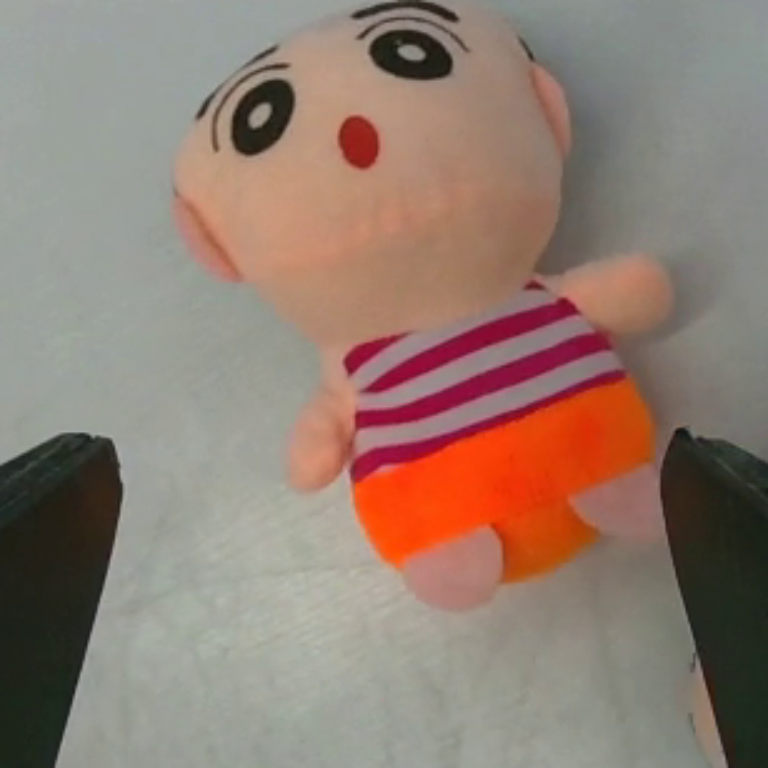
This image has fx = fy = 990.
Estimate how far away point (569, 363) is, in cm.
26.5
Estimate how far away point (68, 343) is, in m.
0.371
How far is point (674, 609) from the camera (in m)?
0.304
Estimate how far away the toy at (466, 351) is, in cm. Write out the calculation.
Actual span ≈ 16.0 cm
Edge pixels: (320, 24), (560, 561)
Span in pixels = √((560 - 320)² + (561 - 24)²) = 588 px
Depth = focal length × actual span / span in pixels = 990 × 16.0 / 588 = 26.9 cm
